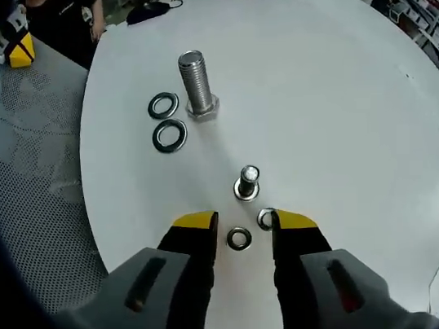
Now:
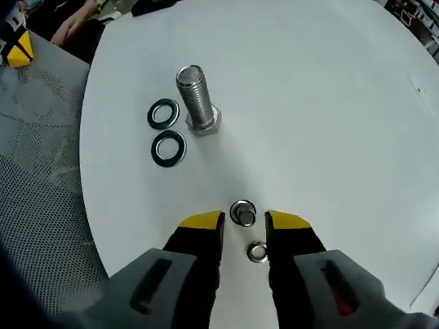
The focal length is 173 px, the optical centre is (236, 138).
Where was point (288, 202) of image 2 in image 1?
[290, 180]
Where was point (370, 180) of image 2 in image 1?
[368, 157]
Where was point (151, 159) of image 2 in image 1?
[152, 146]
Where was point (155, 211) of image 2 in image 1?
[156, 198]
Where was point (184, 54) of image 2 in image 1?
[180, 53]
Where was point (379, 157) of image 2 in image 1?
[375, 136]
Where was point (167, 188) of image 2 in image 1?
[169, 174]
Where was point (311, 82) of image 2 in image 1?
[301, 71]
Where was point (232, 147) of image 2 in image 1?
[231, 131]
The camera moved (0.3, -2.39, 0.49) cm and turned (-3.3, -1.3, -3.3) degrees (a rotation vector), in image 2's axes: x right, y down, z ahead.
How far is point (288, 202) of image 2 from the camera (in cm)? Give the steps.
In image 1: (290, 180)
Lens distortion: too large to triangulate
Depth ≈ 13.5 cm
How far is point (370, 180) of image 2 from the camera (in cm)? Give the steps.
In image 1: (368, 157)
Lens distortion: too large to triangulate
Depth ≈ 14.1 cm
